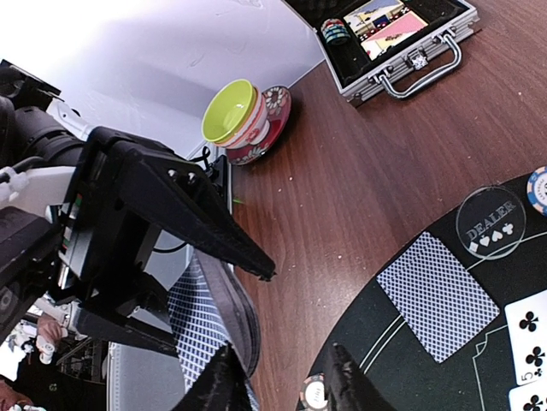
Operator: Is the spot at column 481, row 212 set back farther from the camera than the spot at column 183, row 298? (yes/no)
Robot: Yes.
Operator: What's the camera's distance to the spot at column 238, row 258 in cm? Just the number.
Robot: 12
Operator: Could you tell me how far apart the spot at column 385, row 378 and the spot at column 199, row 385 really are in cm? Just the number.
Robot: 20
Operator: The spot at column 238, row 258 is how far from the spot at column 183, row 298 in cm? Just the number.
Robot: 4
Operator: Seen from the camera, which is farther off, the spot at column 191, row 295 or the spot at column 385, row 378?
Robot: spot at column 385, row 378
Operator: Do you think the spot at column 199, row 385 or the spot at column 114, row 252 is closer to the camera?
Robot: spot at column 199, row 385
